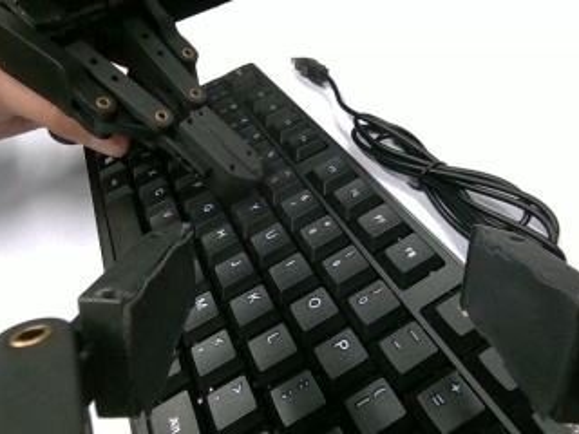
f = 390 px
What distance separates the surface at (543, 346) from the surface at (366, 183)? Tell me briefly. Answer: 113 mm or so.
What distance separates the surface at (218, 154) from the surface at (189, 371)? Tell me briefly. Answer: 89 mm or so.
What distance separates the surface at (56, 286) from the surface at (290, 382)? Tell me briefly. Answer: 141 mm or so.
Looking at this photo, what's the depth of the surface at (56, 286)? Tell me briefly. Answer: About 200 mm from the camera.
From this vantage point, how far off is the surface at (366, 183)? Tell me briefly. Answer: Around 177 mm.
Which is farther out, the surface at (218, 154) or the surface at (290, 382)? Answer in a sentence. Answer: The surface at (218, 154) is deeper.
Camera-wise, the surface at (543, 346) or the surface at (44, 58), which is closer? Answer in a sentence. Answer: The surface at (543, 346) is closer to the camera.
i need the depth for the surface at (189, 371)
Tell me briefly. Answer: 141 mm or so.
